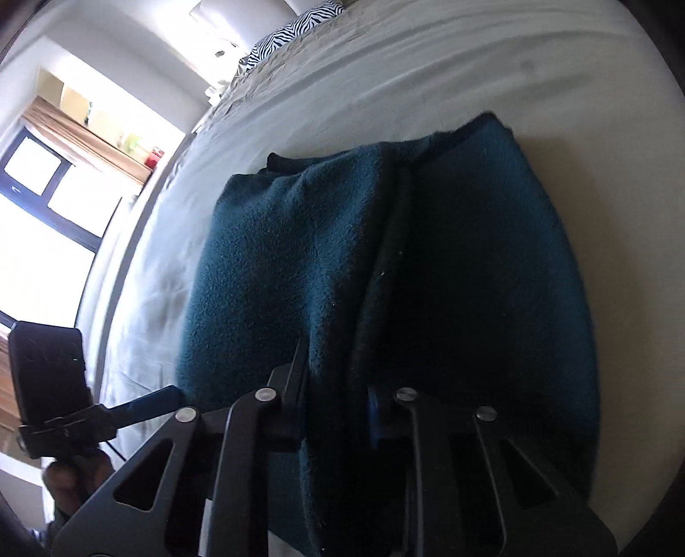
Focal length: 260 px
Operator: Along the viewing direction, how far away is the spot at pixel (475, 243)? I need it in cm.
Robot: Roughly 14.5 centimeters
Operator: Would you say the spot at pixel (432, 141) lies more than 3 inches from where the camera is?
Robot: Yes
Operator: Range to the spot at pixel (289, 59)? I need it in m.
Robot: Roughly 0.681 meters
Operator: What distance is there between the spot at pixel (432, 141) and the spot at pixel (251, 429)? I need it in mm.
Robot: Roughly 226 millimeters
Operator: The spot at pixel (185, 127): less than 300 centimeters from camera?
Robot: Yes
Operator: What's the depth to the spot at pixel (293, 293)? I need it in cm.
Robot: Roughly 16.5 centimeters
